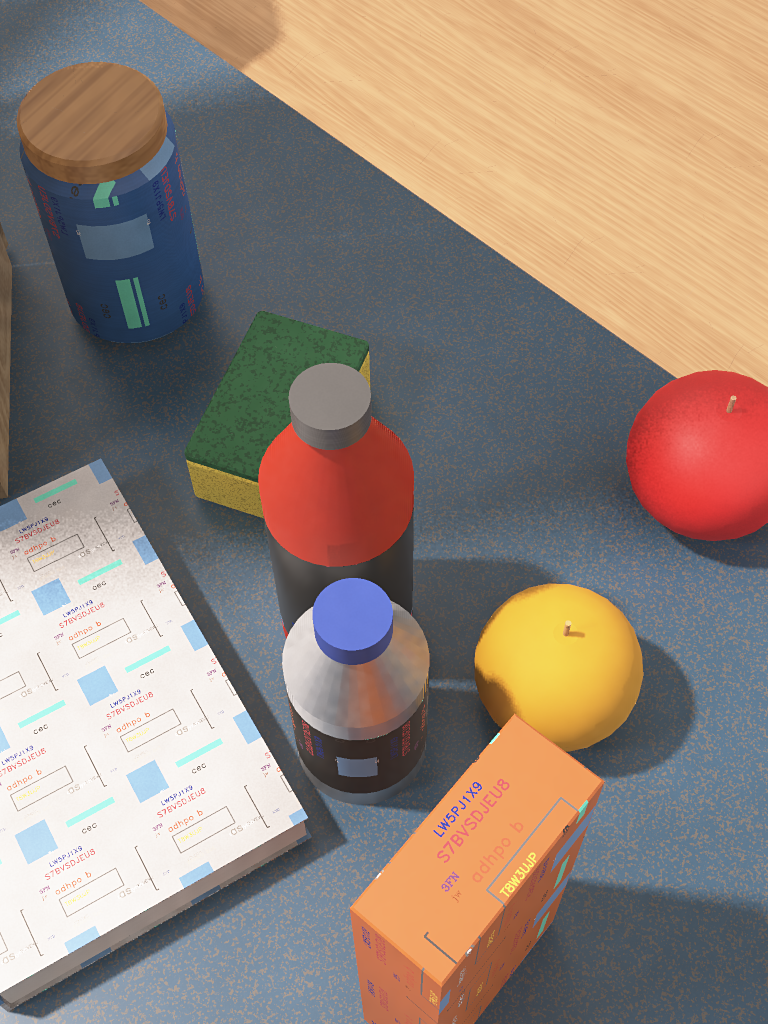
Question: What's the distance to the bottle at (336, 494) from the camera position (cm)? Just the number.
Answer: 52.1

Question: Does the jar at (112, 200) lie farther from the camera than the box at (473, 883)? Write 1 for yes and 0 for no.
Answer: 1

Question: Camera distance of the point at (188, 963) (cm)? Just the number.
Answer: 57.8

Question: I want to know how far the point at (107, 179) is from the bottle at (336, 494). Answer in cm. Just the number.
Answer: 21.6

Question: Camera-to-point at (191, 171) range (cm)? Just the number.
Answer: 80.6

Question: Length of the straight line joining the box at (473, 883) and the jar at (112, 200) (cm)? Just the number.
Answer: 37.7

Question: What's the distance from my viewpoint to the point at (176, 811) (cm)? Just the number.
Answer: 58.3

